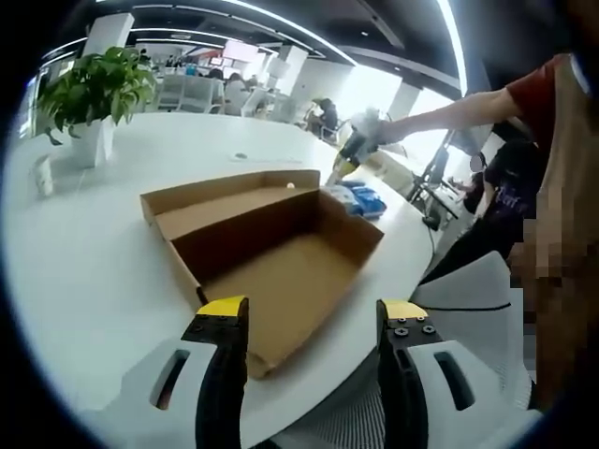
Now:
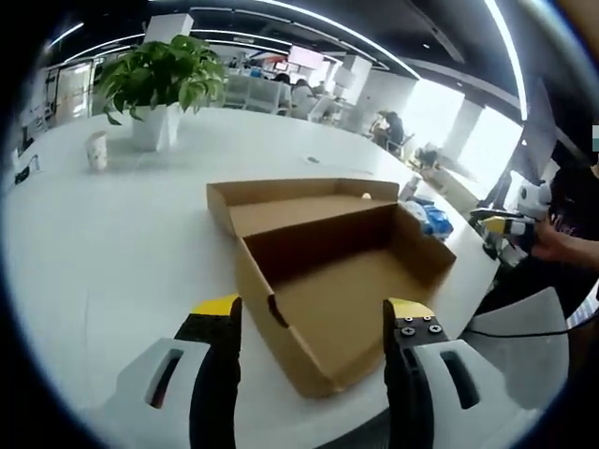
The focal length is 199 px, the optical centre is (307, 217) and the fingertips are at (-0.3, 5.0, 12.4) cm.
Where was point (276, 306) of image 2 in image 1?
[205, 297]
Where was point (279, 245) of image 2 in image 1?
[206, 243]
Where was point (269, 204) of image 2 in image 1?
[196, 206]
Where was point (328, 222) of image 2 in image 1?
[252, 214]
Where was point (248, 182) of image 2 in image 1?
[176, 188]
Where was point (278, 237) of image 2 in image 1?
[204, 235]
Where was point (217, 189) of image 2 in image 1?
[145, 199]
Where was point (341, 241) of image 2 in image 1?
[267, 231]
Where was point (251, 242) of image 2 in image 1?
[178, 244]
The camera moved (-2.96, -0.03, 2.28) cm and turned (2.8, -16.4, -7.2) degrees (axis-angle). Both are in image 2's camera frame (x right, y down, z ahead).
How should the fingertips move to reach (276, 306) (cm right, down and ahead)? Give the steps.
In image 1: (205, 297)
Lens distortion: too large to triangulate
Estimated depth ≈ 13.9 cm
Right of the camera ≈ -2.4 cm
Down from the camera ≈ 6.8 cm
From the fingertips = (right, down, depth) - fingertips = (-2.4, 6.8, 13.9) - (-0.3, 5.0, 12.4) = (-2.1, 1.8, 1.5) cm
Between the fingers? maybe
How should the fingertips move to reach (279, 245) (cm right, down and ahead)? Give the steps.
In image 1: (206, 243)
Lens distortion: too large to triangulate
Estimated depth ≈ 21.7 cm
Right of the camera ≈ -3.2 cm
Down from the camera ≈ 3.1 cm
From the fingertips = (right, down, depth) - fingertips = (-3.2, 3.1, 21.7) - (-0.3, 5.0, 12.4) = (-2.9, -1.9, 9.3) cm
Between the fingers? no
